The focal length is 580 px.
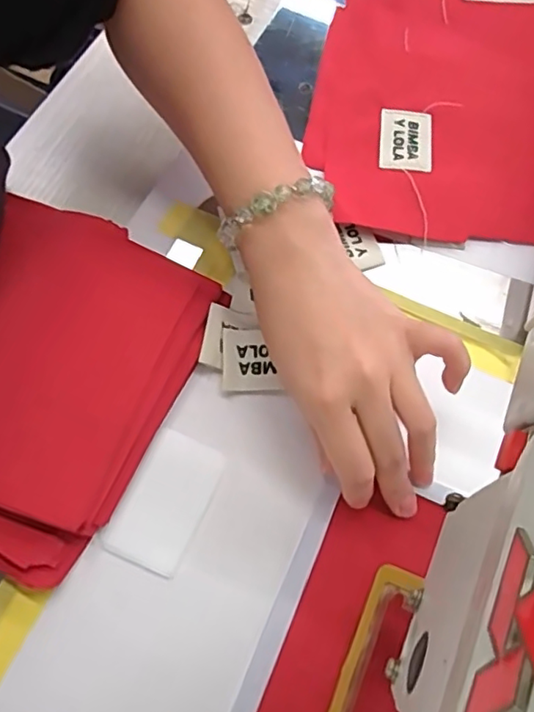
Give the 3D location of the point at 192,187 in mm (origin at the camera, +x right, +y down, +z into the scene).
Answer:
(-46, -113, 381)

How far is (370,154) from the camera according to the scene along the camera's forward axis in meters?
0.38

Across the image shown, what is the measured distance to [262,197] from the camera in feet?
0.92

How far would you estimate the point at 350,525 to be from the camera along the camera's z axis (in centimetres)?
30.6

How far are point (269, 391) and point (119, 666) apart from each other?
143 mm

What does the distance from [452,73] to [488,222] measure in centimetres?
12.4

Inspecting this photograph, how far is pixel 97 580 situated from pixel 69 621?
0.066 ft

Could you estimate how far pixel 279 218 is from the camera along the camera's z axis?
286mm

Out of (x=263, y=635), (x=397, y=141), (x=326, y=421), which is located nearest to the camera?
(x=326, y=421)

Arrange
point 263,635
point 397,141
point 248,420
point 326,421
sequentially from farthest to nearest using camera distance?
point 397,141, point 248,420, point 263,635, point 326,421

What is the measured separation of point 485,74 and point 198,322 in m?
0.28

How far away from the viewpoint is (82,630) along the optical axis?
0.30m

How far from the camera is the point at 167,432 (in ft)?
1.07

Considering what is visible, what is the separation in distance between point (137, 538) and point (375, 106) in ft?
1.00

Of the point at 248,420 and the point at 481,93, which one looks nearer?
the point at 248,420

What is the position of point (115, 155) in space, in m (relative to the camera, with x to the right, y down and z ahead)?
(-0.105, -0.145, 0.415)

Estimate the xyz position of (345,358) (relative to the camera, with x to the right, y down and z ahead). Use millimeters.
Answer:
(38, -1, 267)

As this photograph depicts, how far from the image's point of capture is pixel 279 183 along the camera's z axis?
0.28 metres

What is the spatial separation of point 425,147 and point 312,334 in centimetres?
18.5

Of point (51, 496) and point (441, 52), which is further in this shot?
point (441, 52)

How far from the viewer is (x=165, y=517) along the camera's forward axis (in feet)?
1.03

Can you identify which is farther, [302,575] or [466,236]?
[466,236]

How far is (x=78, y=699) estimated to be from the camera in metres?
0.30
